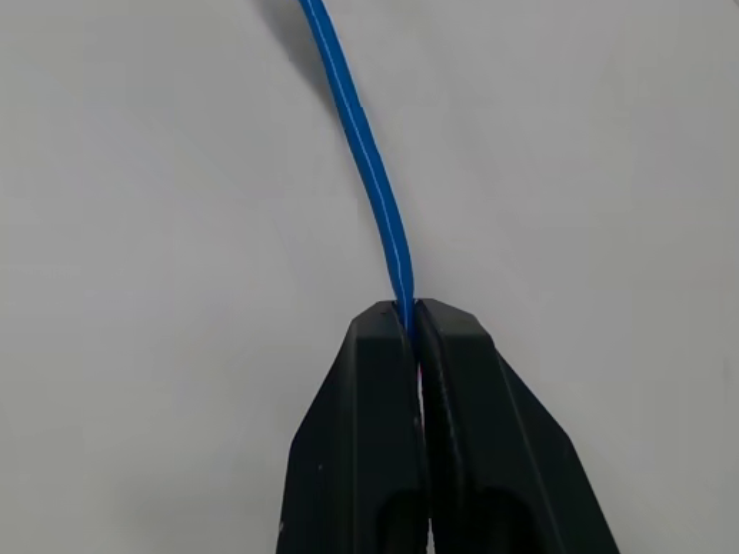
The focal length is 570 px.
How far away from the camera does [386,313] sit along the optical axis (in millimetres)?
88

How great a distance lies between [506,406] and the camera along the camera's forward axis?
0.069 metres

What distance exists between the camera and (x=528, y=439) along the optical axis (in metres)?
0.066

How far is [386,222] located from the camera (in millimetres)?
97

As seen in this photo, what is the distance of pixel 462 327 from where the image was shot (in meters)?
0.082

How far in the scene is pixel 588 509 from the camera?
61 millimetres

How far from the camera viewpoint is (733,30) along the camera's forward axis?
213 mm

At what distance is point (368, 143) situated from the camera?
0.100 metres

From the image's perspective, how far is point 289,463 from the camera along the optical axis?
0.066m
